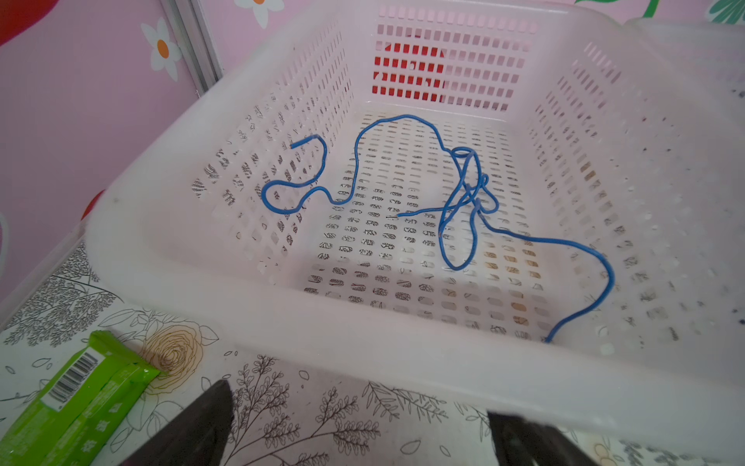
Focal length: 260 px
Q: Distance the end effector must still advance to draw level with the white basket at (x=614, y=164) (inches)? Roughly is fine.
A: Approximately 5 in.
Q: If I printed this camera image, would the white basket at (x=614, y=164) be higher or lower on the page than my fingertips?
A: Higher.
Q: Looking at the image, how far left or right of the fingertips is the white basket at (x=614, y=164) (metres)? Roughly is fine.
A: Right 0.17 m.
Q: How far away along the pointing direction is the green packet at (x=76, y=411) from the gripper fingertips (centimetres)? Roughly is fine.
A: Approximately 2 cm.
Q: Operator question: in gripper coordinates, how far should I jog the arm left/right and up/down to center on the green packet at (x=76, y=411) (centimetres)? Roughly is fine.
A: Left 14 cm, down 4 cm.
